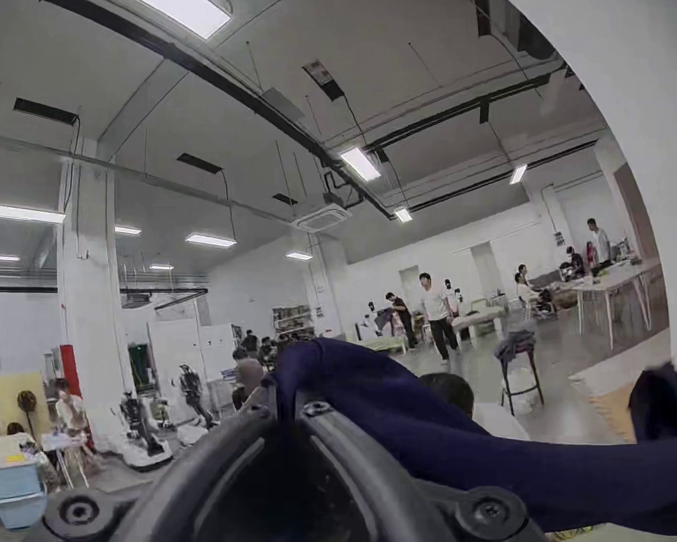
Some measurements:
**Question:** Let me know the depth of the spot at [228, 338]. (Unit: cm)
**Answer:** The camera is 559.2 centimeters from the spot at [228, 338].

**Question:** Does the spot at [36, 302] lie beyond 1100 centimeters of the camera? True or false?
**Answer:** False.

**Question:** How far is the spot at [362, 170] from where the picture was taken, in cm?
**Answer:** It's roughly 439.6 centimeters from the lens.

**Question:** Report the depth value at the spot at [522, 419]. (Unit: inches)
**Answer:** 86.8 inches or so.

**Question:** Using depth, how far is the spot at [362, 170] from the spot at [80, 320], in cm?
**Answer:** 483.9 centimeters or so.

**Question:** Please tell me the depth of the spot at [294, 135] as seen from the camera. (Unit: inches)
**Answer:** About 134.9 inches from the camera.

